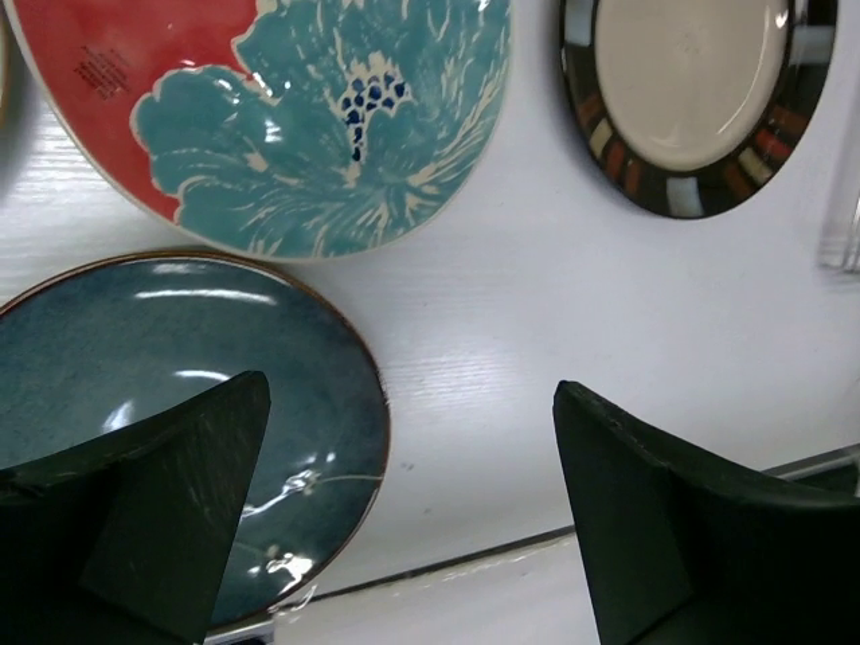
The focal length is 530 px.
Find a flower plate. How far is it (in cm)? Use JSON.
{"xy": [296, 121], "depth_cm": 25.4}
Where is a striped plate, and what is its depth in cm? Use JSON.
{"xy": [694, 93], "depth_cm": 35.2}
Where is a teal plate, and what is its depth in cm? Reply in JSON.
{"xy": [161, 390], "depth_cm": 26.5}
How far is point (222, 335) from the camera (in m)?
0.266
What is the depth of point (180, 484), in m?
0.099
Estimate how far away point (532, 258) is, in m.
0.337
